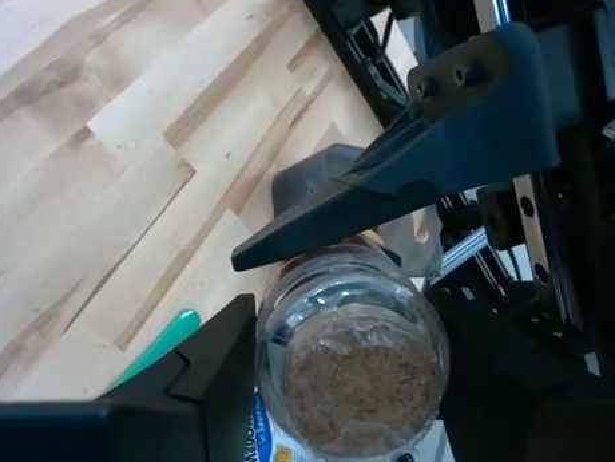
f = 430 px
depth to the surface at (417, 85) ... 12.4 cm
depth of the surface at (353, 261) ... 9.8 cm
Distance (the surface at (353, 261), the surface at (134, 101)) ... 31.3 cm
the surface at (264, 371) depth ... 8.2 cm
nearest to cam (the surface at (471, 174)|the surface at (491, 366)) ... the surface at (491, 366)
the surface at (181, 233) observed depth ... 36.4 cm
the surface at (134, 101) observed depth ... 34.8 cm
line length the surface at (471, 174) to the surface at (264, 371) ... 6.1 cm
